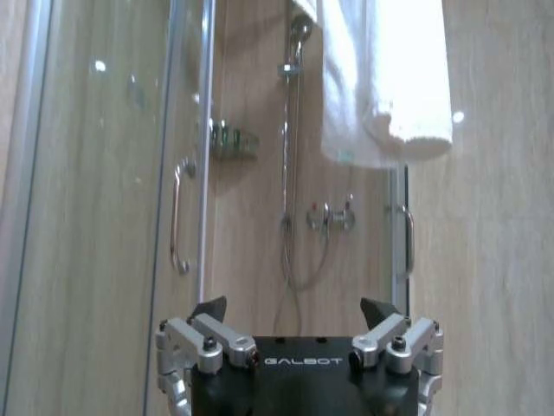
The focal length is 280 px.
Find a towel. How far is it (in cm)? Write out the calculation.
Position in the image: (387, 114)
Opposite edges: (323, 85), (447, 75)
Apparent span = √((447 − 323)² + (85 − 75)²) = 124 px
Actual span ≈ 22.0 cm
Depth = focal length × actual span ÷ apparent span = 280 × 22.0 ÷ 124 = 49.7 cm
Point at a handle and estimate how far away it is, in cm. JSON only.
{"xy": [187, 166], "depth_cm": 48.9}
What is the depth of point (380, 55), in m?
0.449
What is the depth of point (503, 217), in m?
0.977
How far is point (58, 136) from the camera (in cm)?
57.2
